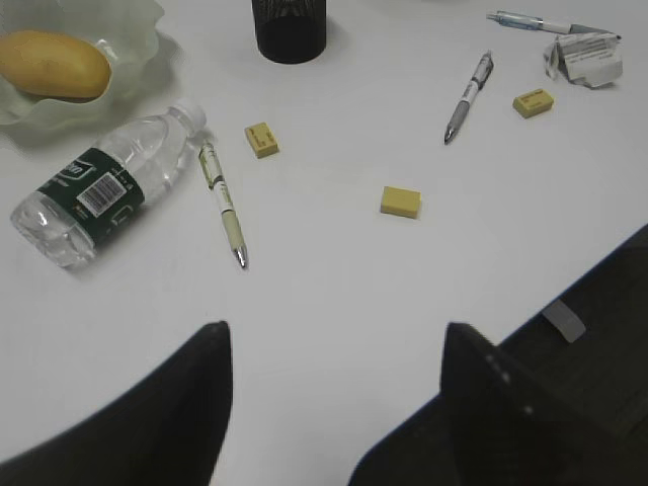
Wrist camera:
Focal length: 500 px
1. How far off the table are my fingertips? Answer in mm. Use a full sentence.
To bring its tips level with the table, the hand must descend 222 millimeters.
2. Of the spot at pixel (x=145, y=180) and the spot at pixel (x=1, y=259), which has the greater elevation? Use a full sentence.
Of the spot at pixel (x=145, y=180) and the spot at pixel (x=1, y=259), the spot at pixel (x=145, y=180) is higher.
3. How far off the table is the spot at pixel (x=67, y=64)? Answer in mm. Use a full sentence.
Relative to the table, the height of the spot at pixel (x=67, y=64) is 45 millimeters.
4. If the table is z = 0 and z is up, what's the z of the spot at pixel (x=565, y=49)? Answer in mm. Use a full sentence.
Relative to the table, the height of the spot at pixel (x=565, y=49) is 26 millimeters.
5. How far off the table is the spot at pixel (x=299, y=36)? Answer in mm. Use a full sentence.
The spot at pixel (x=299, y=36) is 30 millimeters above the table.
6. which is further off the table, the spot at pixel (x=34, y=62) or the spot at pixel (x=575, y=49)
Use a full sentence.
Of the spot at pixel (x=34, y=62) and the spot at pixel (x=575, y=49), the spot at pixel (x=34, y=62) is higher.
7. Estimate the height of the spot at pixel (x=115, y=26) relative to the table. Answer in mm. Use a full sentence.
The spot at pixel (x=115, y=26) is 22 millimeters above the table.
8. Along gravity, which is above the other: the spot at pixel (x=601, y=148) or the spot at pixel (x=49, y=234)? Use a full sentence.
Of the spot at pixel (x=601, y=148) and the spot at pixel (x=49, y=234), the spot at pixel (x=49, y=234) is higher.
